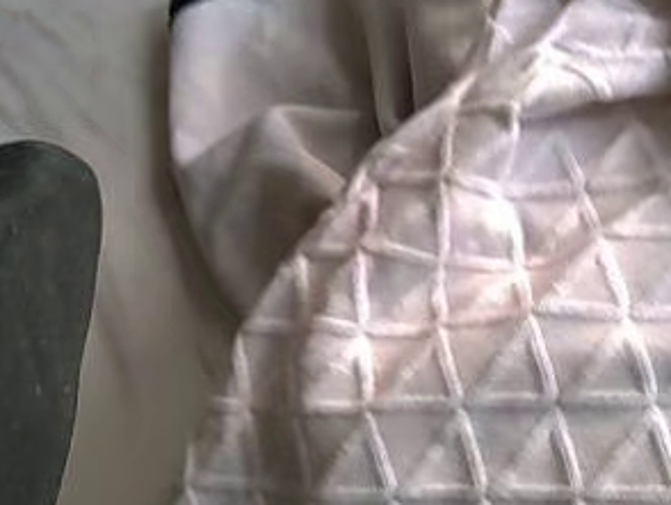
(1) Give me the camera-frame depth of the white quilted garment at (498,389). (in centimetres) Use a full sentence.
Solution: From the viewpoint of this photo, the white quilted garment at (498,389) is 15.8 cm away.
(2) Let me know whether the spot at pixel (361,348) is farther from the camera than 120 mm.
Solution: yep
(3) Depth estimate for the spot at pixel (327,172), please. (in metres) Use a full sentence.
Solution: The spot at pixel (327,172) has a depth from the camera of 0.205 m.
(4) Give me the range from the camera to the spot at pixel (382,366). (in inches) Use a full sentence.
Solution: The distance from the camera to the spot at pixel (382,366) is 6.4 in.
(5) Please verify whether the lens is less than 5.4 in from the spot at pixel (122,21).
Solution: nope
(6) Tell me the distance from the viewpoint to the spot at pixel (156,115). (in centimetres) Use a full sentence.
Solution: The spot at pixel (156,115) sits 24.7 cm from the camera.
